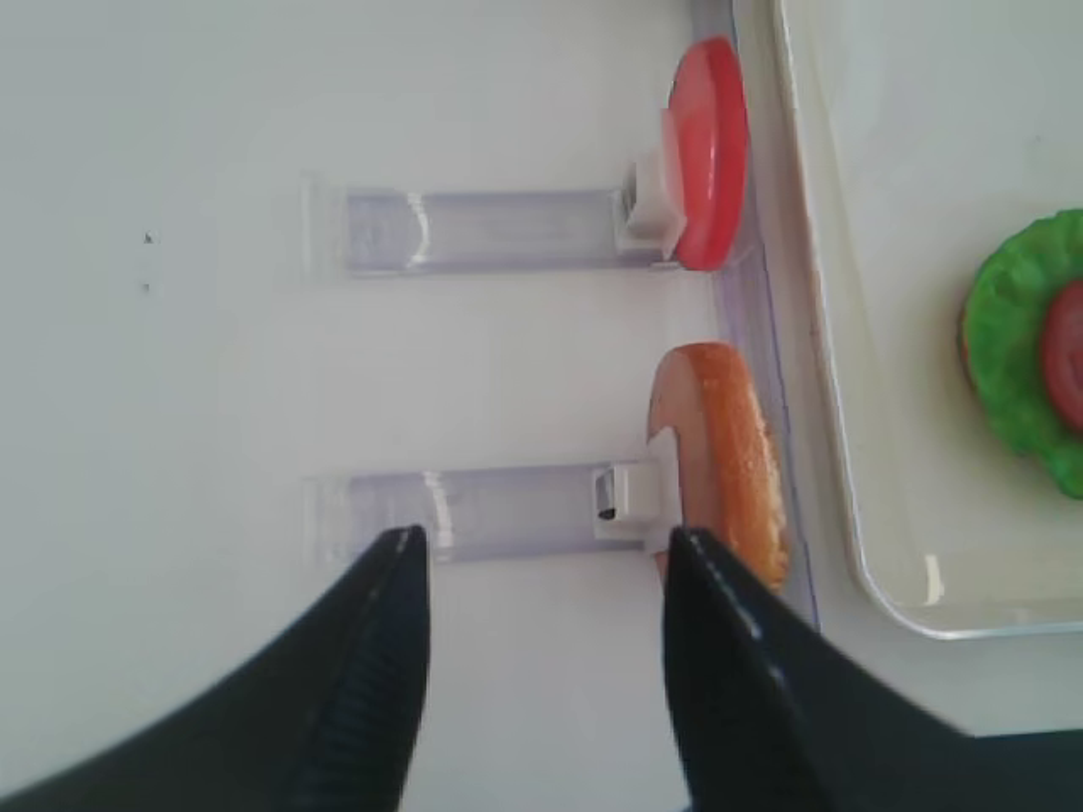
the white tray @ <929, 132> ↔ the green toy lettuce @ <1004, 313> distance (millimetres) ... 93
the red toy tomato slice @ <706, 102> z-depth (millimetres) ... 280
